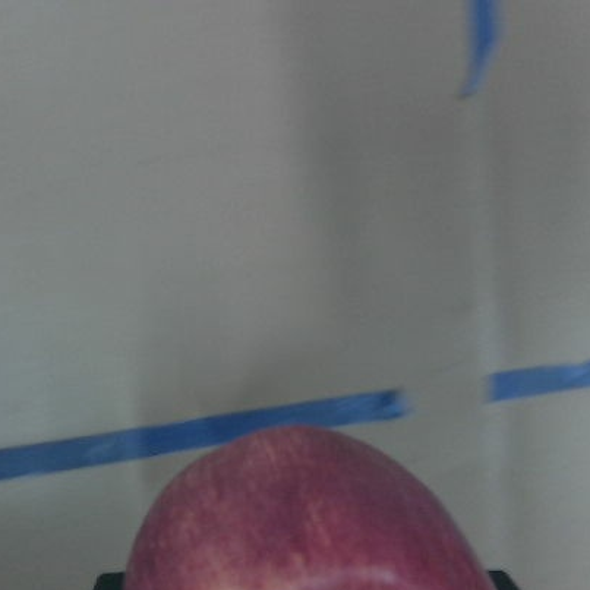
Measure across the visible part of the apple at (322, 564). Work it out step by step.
Physical size ≈ 6.3 cm
Opposite edges: (128, 564), (479, 564)
Size in the image = 479 - 128 = 351 px
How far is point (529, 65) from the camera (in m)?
0.232
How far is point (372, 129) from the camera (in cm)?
22.6
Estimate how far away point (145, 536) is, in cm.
12.4
